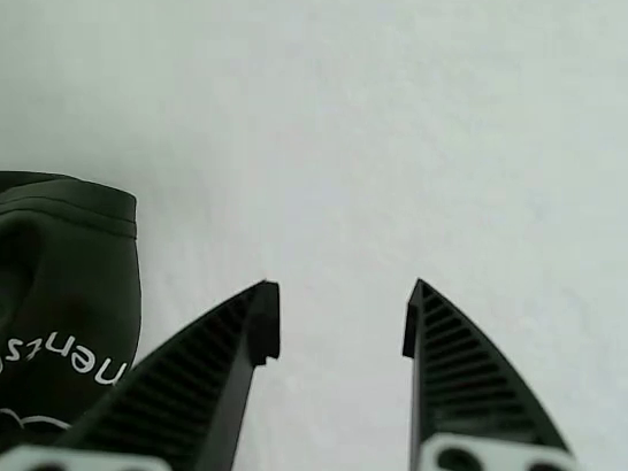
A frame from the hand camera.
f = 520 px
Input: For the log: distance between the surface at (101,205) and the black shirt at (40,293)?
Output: about 45 mm
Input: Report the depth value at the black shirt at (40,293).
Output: about 213 mm
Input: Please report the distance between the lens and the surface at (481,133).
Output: about 222 mm
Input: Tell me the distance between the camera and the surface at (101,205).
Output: about 210 mm
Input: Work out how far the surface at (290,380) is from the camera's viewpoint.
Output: about 243 mm
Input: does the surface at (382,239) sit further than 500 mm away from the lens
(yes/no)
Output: no
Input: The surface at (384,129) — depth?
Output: about 226 mm
